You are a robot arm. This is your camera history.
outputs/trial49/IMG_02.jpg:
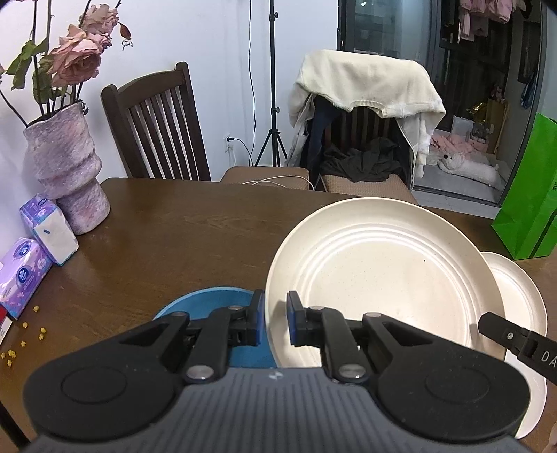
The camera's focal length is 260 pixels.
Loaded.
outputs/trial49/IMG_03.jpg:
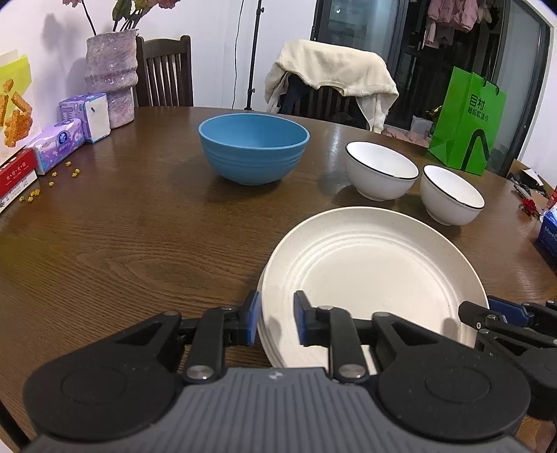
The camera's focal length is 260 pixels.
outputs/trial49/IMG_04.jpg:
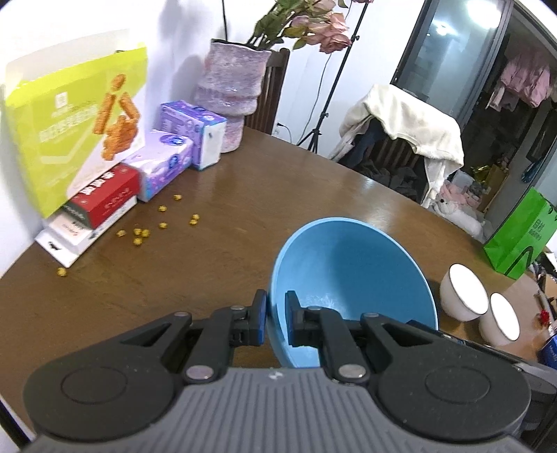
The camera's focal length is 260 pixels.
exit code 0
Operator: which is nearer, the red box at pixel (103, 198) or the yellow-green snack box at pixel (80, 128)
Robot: the yellow-green snack box
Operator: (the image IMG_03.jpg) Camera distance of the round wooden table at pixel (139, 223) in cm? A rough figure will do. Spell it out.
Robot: twenty-seven centimetres
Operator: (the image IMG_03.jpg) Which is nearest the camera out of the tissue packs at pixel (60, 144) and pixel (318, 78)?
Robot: the tissue packs at pixel (60, 144)
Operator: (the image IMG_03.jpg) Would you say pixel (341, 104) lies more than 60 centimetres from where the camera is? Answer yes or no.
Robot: yes
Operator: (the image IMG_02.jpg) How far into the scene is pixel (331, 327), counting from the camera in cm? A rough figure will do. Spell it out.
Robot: nine centimetres
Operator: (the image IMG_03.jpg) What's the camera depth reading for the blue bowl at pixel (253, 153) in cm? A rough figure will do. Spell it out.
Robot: twenty-eight centimetres
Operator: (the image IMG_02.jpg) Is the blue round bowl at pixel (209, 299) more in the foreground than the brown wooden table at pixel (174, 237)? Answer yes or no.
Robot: yes
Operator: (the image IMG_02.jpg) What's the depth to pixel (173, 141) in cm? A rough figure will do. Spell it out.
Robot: eighty-three centimetres
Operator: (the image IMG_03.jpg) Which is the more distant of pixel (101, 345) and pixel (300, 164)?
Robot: pixel (300, 164)
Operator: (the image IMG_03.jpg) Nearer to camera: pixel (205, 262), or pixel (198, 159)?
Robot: pixel (205, 262)
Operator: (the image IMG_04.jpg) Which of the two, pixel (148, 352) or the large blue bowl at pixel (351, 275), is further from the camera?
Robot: the large blue bowl at pixel (351, 275)
